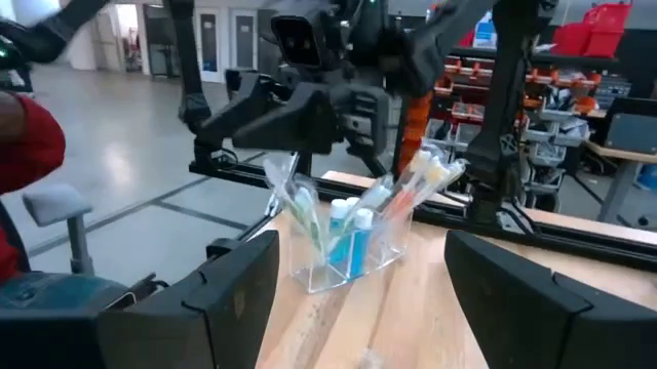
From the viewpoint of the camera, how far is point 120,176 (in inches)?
107.85

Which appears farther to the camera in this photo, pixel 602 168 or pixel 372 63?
pixel 602 168

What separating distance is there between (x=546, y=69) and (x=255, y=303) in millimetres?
2231

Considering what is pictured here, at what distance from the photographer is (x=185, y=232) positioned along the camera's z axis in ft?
6.715

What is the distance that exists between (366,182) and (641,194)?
3763 mm

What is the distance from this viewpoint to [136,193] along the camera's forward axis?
2484 mm

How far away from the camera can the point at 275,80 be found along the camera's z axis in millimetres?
305

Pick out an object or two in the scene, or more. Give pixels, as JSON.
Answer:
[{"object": "small clear holder", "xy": [344, 251]}]

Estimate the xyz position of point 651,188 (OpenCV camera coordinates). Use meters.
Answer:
(3.106, 0.020, 3.164)

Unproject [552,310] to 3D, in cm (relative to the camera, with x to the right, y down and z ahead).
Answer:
(4.2, 2.3, 6.1)

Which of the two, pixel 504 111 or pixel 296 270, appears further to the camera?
pixel 504 111

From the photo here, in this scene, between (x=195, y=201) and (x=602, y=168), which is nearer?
(x=195, y=201)

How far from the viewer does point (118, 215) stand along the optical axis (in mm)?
2161

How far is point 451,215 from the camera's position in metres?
0.615

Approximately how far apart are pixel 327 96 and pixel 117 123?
4.878 m

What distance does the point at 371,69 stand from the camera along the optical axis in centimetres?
35.3

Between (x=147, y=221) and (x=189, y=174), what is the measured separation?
2.845 ft

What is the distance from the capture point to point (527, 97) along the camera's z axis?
1889 mm
